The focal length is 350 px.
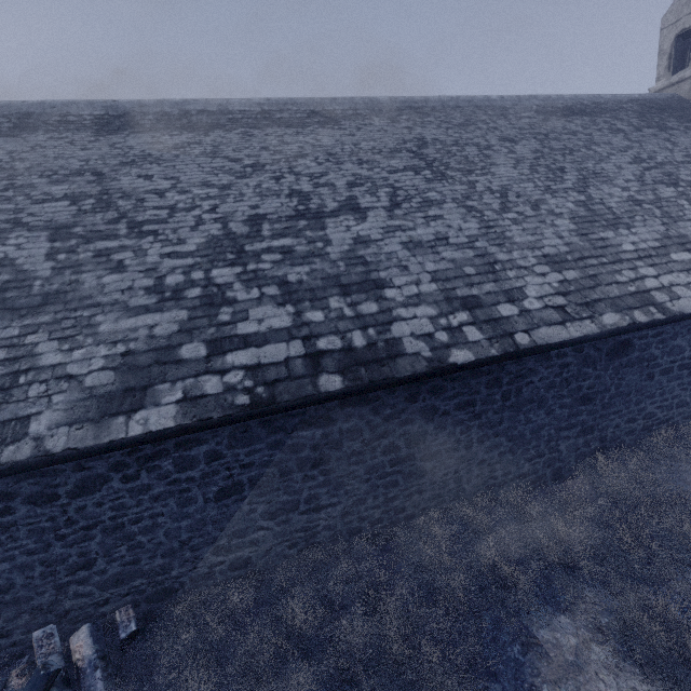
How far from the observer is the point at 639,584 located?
13.4ft

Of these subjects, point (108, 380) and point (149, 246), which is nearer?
point (108, 380)

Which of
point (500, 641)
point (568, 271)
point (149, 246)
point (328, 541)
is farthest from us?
point (568, 271)

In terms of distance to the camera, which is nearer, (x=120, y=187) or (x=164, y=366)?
(x=164, y=366)

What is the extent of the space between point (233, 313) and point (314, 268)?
161 centimetres

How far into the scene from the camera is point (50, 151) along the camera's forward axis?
24.8ft

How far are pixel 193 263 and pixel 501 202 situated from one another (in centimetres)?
658

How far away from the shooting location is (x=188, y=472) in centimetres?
452

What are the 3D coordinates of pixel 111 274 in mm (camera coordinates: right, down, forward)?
(-3729, -1128, 5512)

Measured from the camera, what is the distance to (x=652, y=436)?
7.02m

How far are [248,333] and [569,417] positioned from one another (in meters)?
5.79

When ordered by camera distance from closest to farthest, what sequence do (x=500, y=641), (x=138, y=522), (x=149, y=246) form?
(x=500, y=641) → (x=138, y=522) → (x=149, y=246)

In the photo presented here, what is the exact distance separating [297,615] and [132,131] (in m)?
10.6

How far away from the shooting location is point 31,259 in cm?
558

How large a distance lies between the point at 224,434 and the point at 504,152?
9.78 m

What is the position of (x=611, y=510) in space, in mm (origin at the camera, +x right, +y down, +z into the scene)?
(4174, 2582, 5418)

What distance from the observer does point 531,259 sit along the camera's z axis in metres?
6.70

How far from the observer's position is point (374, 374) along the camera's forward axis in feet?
16.0

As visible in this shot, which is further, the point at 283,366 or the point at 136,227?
the point at 136,227

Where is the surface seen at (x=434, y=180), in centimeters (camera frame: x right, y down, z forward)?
(207, -383, 805)

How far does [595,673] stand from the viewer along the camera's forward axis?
3.64 m

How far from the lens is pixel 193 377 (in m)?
4.57

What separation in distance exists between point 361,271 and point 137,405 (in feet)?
12.8
